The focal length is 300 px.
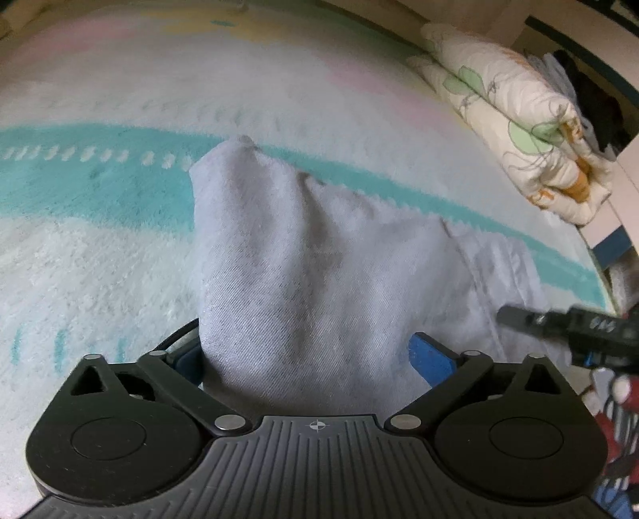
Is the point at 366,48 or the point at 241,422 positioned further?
the point at 366,48

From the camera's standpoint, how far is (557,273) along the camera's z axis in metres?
0.487

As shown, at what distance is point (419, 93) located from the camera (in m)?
0.717

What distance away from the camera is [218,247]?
15.2 centimetres

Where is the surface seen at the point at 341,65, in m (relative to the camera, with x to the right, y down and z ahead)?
(0.043, -0.475, 0.559)

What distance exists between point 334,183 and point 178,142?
5.97 inches

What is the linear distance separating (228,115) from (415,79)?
85.3cm

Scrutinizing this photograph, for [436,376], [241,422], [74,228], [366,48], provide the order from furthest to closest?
[366,48], [74,228], [436,376], [241,422]

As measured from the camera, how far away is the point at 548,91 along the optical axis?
0.506m

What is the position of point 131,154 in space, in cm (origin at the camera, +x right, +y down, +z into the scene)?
(-15.5, -10.2, 20.0)

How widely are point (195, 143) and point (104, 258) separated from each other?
0.137 m

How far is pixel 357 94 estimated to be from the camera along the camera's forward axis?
47.4 cm

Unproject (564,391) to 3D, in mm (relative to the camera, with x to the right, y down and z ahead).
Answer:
(72, 33, 65)

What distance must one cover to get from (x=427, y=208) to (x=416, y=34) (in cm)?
128.3

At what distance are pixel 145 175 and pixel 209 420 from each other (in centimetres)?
20.4

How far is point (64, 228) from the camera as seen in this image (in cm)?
14.9

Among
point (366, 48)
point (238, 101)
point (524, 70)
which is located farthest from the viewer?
point (366, 48)

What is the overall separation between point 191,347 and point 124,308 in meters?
0.066

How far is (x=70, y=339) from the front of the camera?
0.403 ft

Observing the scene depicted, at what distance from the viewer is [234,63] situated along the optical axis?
0.362 metres

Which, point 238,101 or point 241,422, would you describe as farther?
point 238,101

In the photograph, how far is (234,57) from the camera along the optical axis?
14.83 inches

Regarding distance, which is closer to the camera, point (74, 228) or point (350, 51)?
point (74, 228)
